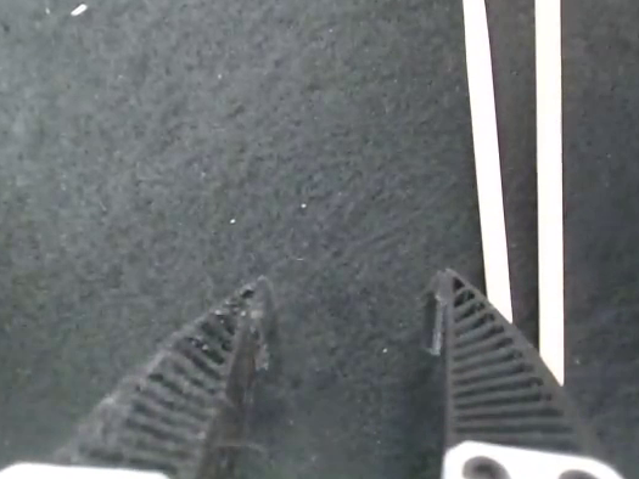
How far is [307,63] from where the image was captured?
5.35 inches

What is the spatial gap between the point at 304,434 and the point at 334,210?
5.8cm

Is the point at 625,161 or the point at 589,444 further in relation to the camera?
the point at 625,161

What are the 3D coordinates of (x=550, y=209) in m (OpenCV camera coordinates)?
(0.059, -0.008, 0.138)

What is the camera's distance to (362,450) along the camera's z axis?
142 millimetres

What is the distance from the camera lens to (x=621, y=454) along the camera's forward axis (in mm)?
143

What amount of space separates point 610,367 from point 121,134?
0.138 m

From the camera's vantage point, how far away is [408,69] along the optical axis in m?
0.136

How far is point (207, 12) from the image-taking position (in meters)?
0.135

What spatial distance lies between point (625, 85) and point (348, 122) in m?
0.070

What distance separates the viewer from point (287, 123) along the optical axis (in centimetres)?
13.7

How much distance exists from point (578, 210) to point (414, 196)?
0.042m

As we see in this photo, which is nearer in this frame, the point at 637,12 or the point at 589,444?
the point at 589,444

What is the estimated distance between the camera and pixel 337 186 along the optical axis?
138mm

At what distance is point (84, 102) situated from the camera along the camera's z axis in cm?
13.7

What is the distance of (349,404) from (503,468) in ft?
0.225

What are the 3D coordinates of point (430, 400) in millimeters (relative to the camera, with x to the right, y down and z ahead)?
(29, 42, 141)

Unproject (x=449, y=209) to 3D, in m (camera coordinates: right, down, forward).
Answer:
(0.033, -0.008, 0.138)

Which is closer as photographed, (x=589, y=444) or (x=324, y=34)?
(x=589, y=444)

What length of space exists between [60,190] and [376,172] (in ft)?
0.259

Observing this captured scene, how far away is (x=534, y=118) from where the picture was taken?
0.448 ft
